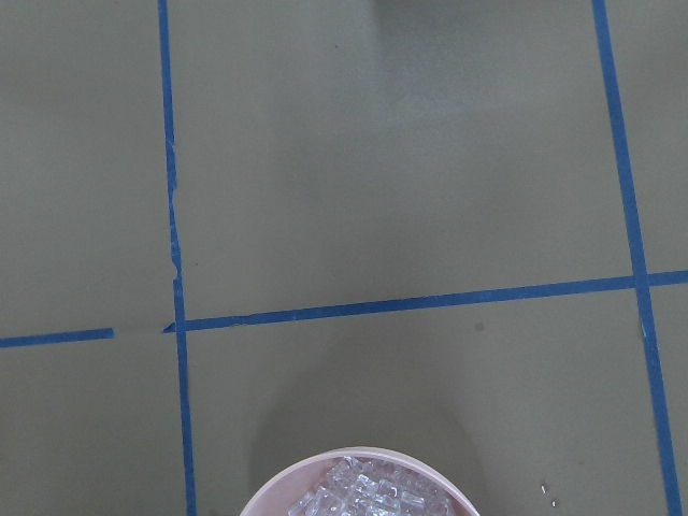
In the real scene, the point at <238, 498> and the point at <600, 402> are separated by 12.8 inches, point to point.
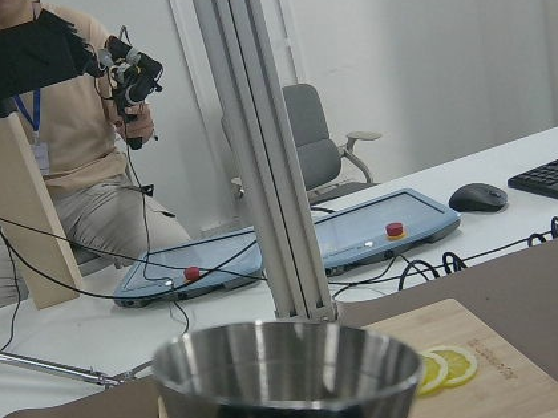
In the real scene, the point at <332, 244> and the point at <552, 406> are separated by 25.8 inches, point to point.
